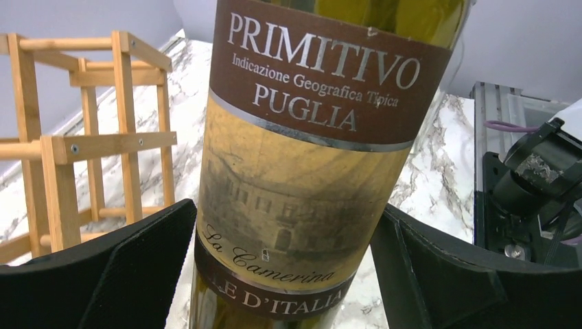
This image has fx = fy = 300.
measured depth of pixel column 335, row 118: 2.9 in.
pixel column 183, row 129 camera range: 21.9 in.
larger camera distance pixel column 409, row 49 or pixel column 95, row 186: Pixel column 95, row 186.
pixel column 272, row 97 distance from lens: 2.9 in.
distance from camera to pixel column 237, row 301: 4.1 in.
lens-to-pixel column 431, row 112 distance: 23.0 in.
